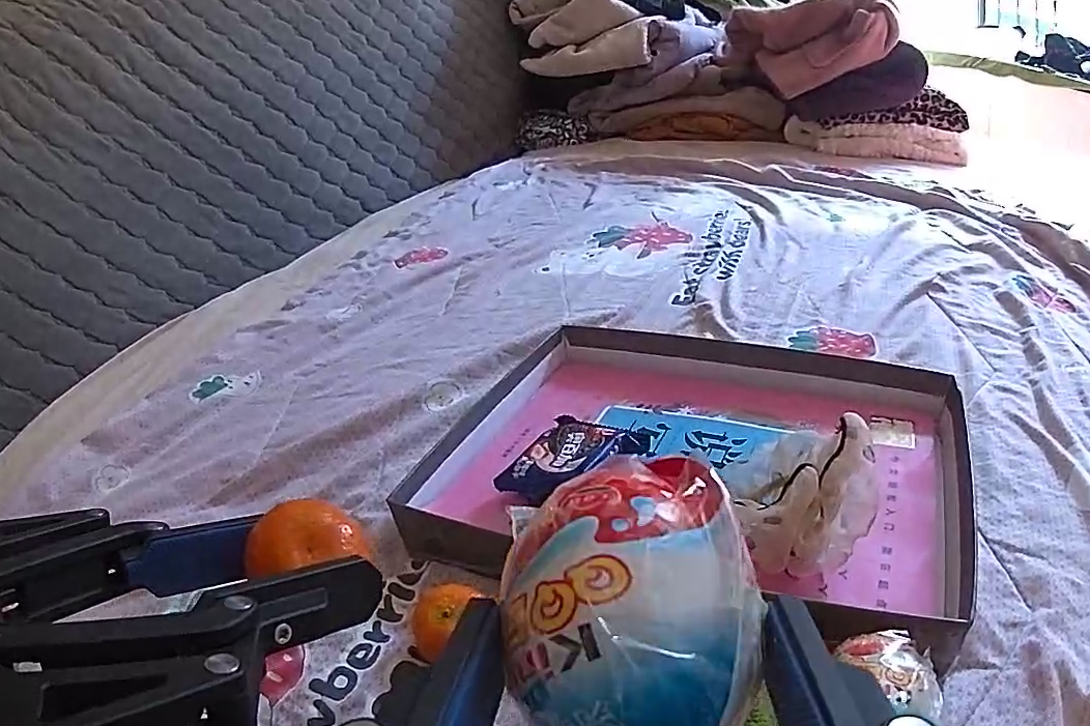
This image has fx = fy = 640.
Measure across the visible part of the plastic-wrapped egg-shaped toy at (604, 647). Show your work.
Physical span ≈ 4.3 cm
Edge pixels: (505, 657), (760, 632)
Span in the image = √((760 − 505)² + (657 − 632)²) = 256 px
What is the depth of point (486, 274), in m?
0.644
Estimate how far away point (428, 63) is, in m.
1.036
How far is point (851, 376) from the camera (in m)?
0.428
